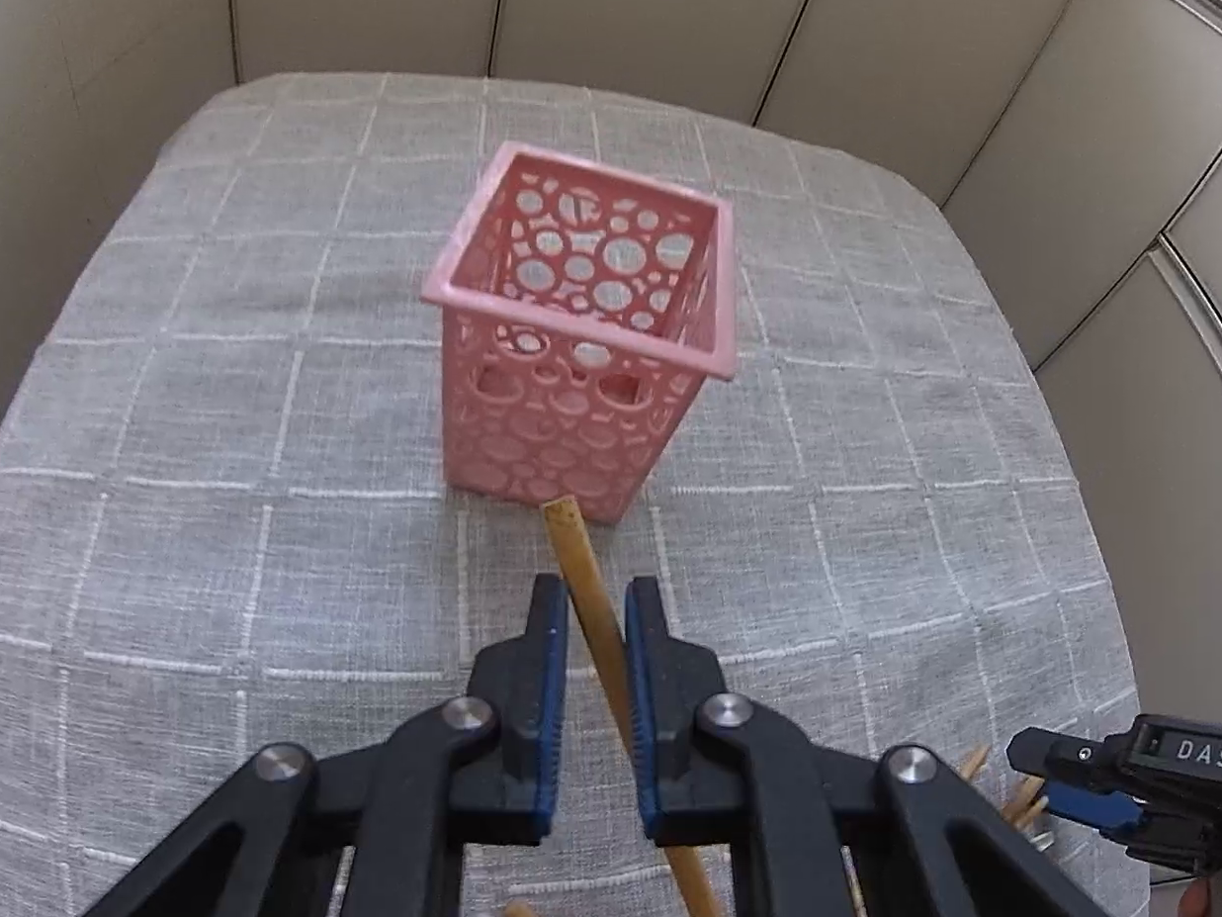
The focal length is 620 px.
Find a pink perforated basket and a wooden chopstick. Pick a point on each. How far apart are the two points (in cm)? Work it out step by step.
Pink perforated basket: pixel (578, 326), depth ≈ 13.7 cm
Wooden chopstick: pixel (586, 586), depth ≈ 10.3 cm
Difference across the image ≈ 5.0 cm
Depth difference = 13.7 - 10.3 = 3.4 cm
Straight-line distance = √(difference across the image² + depth difference²) = √(5.0² + 3.4²) = 6.0 cm
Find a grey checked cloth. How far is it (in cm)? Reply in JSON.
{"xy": [225, 412], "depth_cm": 20.7}
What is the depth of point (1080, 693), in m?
0.217
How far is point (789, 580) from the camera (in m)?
0.223
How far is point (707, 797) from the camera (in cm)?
6.1
